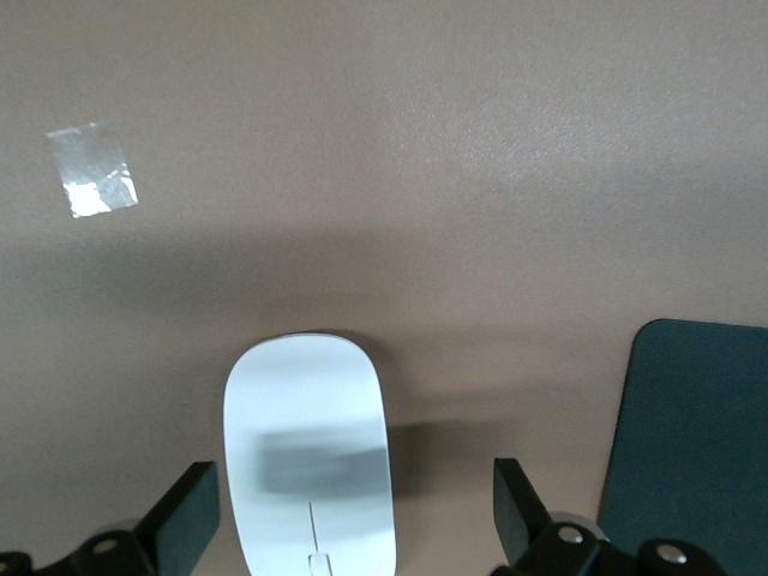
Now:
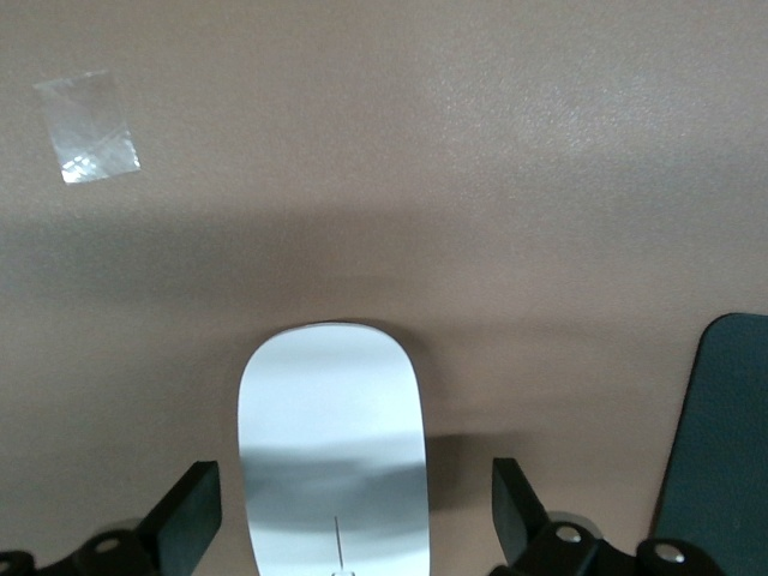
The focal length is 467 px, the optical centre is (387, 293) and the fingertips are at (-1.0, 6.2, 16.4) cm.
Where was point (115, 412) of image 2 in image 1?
[116, 416]
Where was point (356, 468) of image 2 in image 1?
[325, 460]
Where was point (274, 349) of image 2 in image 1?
[255, 358]
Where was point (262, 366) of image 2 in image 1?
[245, 373]
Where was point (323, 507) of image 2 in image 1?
[299, 495]
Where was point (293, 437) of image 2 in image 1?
[271, 434]
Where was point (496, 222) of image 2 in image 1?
[447, 243]
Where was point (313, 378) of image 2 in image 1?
[289, 382]
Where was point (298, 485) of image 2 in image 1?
[277, 477]
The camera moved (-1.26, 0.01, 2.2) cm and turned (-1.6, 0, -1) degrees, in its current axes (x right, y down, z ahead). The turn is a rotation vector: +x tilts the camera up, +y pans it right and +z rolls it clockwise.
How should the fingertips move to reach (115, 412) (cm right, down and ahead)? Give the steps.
In image 1: (116, 416)
Lens distortion: small, but the point shifts too little to triangulate reliably
Depth: about 16.0 cm
Right of the camera = (x - centre x) * depth / focal length = (115 - 387) * 16.0 / 467 = -9.3 cm
Down from the camera = (y - centre y) * depth / focal length = (412 - 293) * 16.0 / 467 = 4.1 cm
From the fingertips = (right, down, depth) - fingertips = (-9.3, 4.1, 16.0) - (-1.0, 6.2, 16.4) = (-8.3, -2.1, -0.4) cm
Would closing now pinch that exact spot? no
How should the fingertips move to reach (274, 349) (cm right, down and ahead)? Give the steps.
In image 1: (255, 358)
Lens distortion: small
With the camera's turn undone = (255, 358) rotated by (1.6, 0, 1) degrees = (254, 342)
Parallax in x = 254 - 274 = -20 px
Pixels from centre = 254 - 387 = -133 px
Depth = (focal length * move right - pixels from centre * move ahead) / parallax = (467 * (-1.26) - (-133) * 2.2) / (-20) = (-588.42 - (-292.6)) / (-20) = -295.82 / (-20) = 14.8 cm
Right of the camera = (x - centre x) * depth / focal length = (274 - 387) * 14.8 / 467 = -3.6 cm
Down from the camera = (y - centre y) * depth / focal length = (349 - 293) * 14.8 / 467 = 1.8 cm
From the fingertips = (right, down, depth) - fingertips = (-3.6, 1.8, 14.8) - (-1.0, 6.2, 16.4) = (-2.6, -4.4, -1.6) cm
Would closing now pinch that exact spot? no
